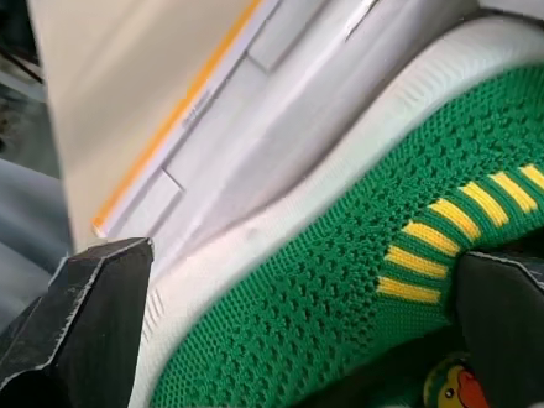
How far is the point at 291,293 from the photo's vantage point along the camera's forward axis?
0.360 feet

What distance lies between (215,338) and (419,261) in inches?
1.97

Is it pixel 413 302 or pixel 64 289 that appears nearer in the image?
pixel 64 289

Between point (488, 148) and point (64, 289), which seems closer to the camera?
point (64, 289)

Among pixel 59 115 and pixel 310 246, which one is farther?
pixel 59 115

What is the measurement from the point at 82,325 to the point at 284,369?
0.181 feet

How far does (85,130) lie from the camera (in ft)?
1.08

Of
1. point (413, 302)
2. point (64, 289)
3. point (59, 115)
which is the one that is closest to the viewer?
point (64, 289)

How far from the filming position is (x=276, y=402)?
3.91 inches

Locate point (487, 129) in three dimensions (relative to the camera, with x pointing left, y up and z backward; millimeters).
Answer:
(-44, 15, -102)

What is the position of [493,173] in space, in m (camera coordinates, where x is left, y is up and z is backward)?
(-0.044, 0.006, -0.097)

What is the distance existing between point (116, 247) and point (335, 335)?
1.91 inches

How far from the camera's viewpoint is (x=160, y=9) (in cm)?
32.9

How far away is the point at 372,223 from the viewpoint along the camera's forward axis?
0.348 ft

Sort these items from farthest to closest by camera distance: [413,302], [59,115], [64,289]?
1. [59,115]
2. [413,302]
3. [64,289]

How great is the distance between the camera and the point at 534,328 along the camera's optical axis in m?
0.07

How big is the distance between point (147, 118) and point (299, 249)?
0.20 meters

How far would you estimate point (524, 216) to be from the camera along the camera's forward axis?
0.298 feet

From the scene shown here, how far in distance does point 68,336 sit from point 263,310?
0.06m

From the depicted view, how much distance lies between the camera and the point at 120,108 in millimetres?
314

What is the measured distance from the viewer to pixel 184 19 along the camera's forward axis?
1.001 feet

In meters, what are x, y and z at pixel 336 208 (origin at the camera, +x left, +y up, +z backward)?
(-0.015, -0.001, -0.112)
